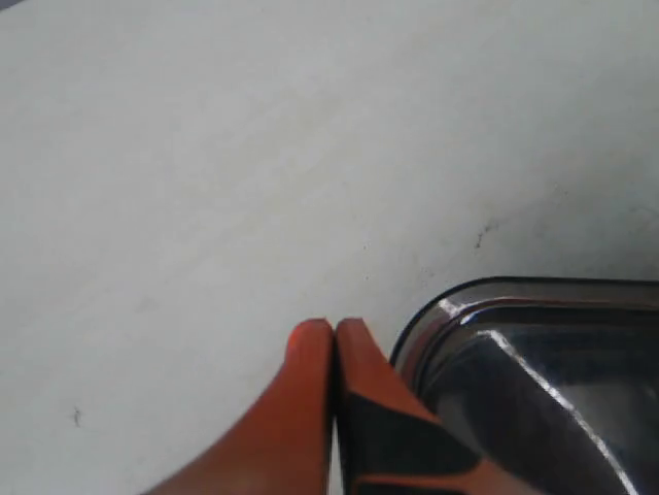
Distance of pixel x=434, y=78 from the lens? Reply in plain English. The camera sees pixel x=434, y=78 at a depth of 286 millimetres.
the depth at pixel x=614, y=468? Reply in plain English. From the viewpoint of this photo, pixel x=614, y=468 is 205 millimetres away.
Which one is more in the foreground, pixel x=406, y=450 or pixel x=408, y=51? Reply in plain English. For pixel x=406, y=450 versus pixel x=408, y=51, closer to the camera is pixel x=406, y=450.
